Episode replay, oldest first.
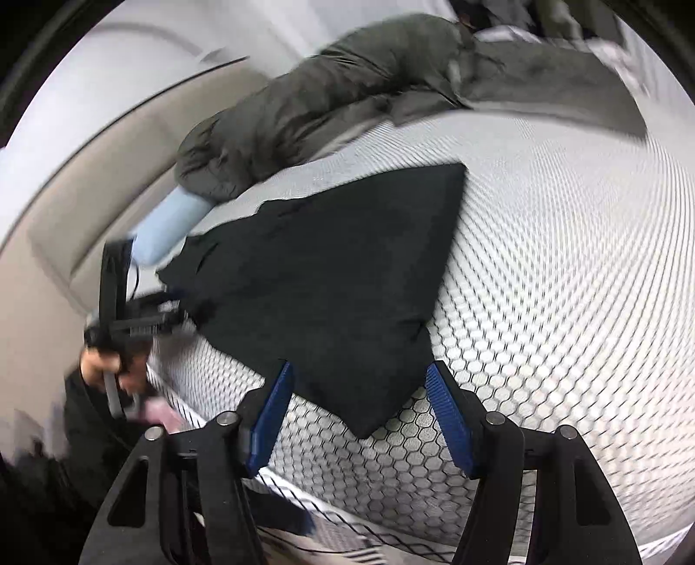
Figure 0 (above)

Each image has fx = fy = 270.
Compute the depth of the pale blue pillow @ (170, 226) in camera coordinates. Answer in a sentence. Seen from the camera, the pale blue pillow @ (170, 226) lies at a depth of 70.4 centimeters.
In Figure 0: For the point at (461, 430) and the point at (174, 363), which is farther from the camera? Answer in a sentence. Looking at the point at (461, 430) and the point at (174, 363), the one further back is the point at (174, 363).
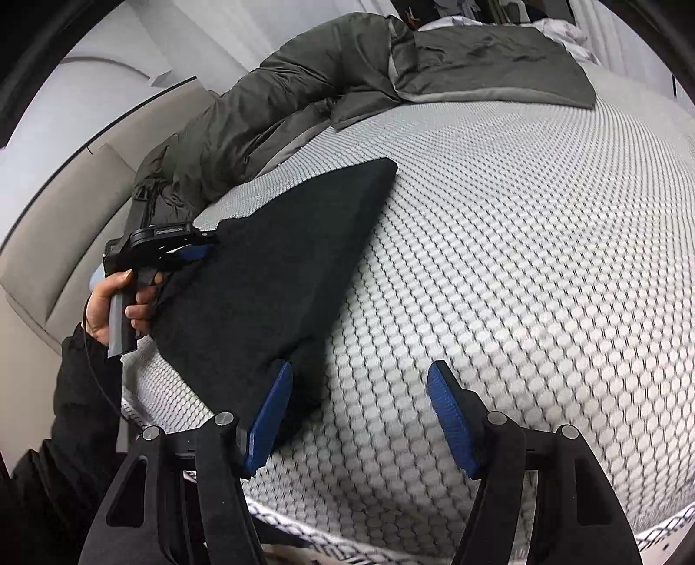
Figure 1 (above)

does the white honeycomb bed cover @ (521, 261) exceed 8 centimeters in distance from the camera yep
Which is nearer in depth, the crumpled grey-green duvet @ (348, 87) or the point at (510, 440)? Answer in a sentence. Between the crumpled grey-green duvet @ (348, 87) and the point at (510, 440), the one closer to the camera is the point at (510, 440).
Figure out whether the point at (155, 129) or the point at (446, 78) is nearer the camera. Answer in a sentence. From the camera's viewpoint, the closer of the point at (446, 78) and the point at (155, 129) is the point at (446, 78).
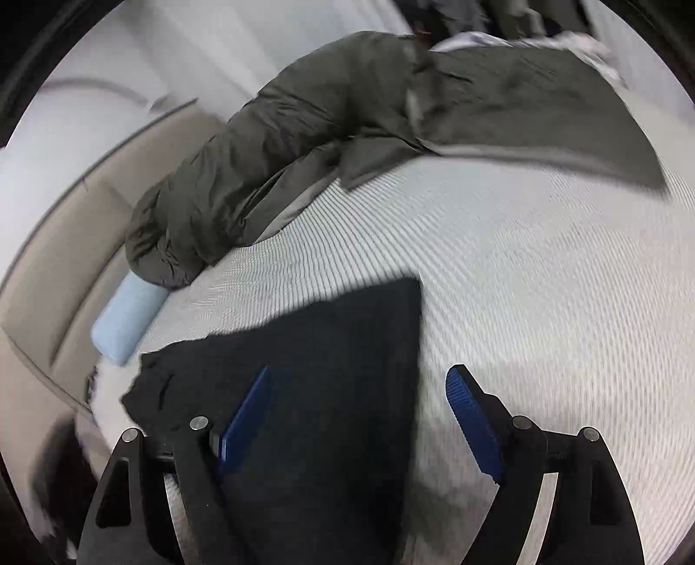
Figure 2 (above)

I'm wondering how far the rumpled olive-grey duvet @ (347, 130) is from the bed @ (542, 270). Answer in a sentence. The bed @ (542, 270) and the rumpled olive-grey duvet @ (347, 130) sit about 54.1 centimeters from each other.
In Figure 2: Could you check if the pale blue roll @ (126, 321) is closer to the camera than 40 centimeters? nope
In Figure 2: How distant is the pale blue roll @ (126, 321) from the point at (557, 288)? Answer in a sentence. The segment joining the point at (557, 288) and the pale blue roll @ (126, 321) has a length of 103.0 centimeters.
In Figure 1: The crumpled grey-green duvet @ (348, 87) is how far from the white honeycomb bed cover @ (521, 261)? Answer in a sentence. The 3D distance between the white honeycomb bed cover @ (521, 261) and the crumpled grey-green duvet @ (348, 87) comes to 71.8 centimeters.
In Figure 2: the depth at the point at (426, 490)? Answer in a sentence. The camera sees the point at (426, 490) at a depth of 15.1 centimeters.
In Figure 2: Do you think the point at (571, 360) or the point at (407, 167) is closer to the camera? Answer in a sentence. The point at (571, 360) and the point at (407, 167) differ in depth, and the closer of them is the point at (571, 360).
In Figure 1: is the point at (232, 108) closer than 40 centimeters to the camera nope
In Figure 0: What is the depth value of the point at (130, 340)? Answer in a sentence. The estimated depth of the point at (130, 340) from the camera is 20.3 centimeters.
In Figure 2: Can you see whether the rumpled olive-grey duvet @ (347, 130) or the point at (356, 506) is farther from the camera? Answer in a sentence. Of the pair the rumpled olive-grey duvet @ (347, 130) and the point at (356, 506), the one farther out is the rumpled olive-grey duvet @ (347, 130).
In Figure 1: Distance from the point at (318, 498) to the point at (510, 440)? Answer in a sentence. The real-world distance between the point at (510, 440) and the point at (318, 498) is approximately 13.9 centimeters.
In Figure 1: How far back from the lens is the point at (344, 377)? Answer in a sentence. The depth of the point at (344, 377) is 18.8 centimeters.
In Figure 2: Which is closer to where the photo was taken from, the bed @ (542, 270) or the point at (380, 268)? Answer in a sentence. Between the bed @ (542, 270) and the point at (380, 268), the one closer to the camera is the bed @ (542, 270).
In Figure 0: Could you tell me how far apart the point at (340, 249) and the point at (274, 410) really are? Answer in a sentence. The distance from the point at (340, 249) to the point at (274, 410) is 20.3 centimeters.
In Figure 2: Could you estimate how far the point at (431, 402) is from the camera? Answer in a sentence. The point at (431, 402) is at a depth of 19.5 centimeters.
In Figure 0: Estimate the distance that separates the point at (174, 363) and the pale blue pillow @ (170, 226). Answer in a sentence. The segment joining the point at (174, 363) and the pale blue pillow @ (170, 226) has a length of 65.4 centimeters.
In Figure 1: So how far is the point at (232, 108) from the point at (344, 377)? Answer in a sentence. In the real scene, the point at (232, 108) and the point at (344, 377) are separated by 78.1 centimeters, point to point.
